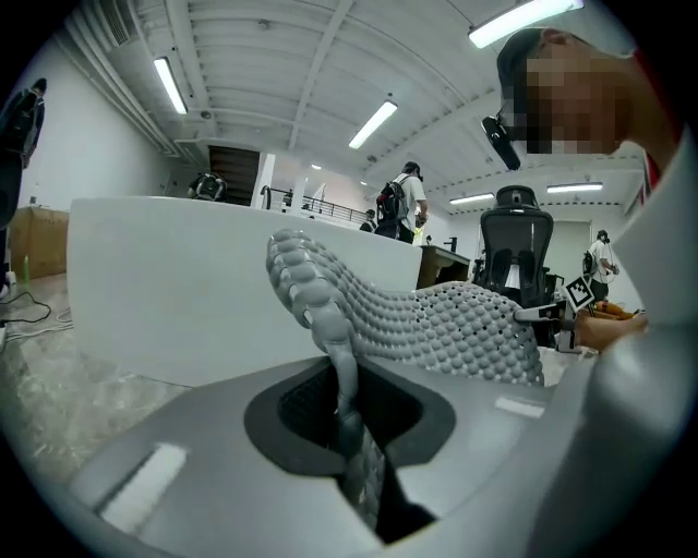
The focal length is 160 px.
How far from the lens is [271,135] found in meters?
2.70

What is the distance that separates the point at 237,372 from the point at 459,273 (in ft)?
7.60

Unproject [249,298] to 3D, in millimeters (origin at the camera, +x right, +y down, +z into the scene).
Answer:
(-267, 58, 415)

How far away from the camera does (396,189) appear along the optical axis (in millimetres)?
1439

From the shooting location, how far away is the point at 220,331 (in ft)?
1.29

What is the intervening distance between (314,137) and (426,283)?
352.4 cm

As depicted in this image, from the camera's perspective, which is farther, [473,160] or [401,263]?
[473,160]

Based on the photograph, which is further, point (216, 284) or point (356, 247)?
point (356, 247)

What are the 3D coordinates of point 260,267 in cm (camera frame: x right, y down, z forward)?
(-23.3, -2.5, 41.6)

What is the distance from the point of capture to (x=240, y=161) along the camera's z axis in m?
3.18

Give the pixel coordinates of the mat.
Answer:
[437,322]

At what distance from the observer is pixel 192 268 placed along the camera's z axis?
343 mm

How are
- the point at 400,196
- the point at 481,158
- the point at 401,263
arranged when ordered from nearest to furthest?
the point at 401,263
the point at 400,196
the point at 481,158

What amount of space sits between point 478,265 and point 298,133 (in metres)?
3.82

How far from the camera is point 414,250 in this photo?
0.63 m

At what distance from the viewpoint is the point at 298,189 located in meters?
3.31

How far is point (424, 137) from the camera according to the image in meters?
2.13

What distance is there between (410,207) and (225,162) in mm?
4526
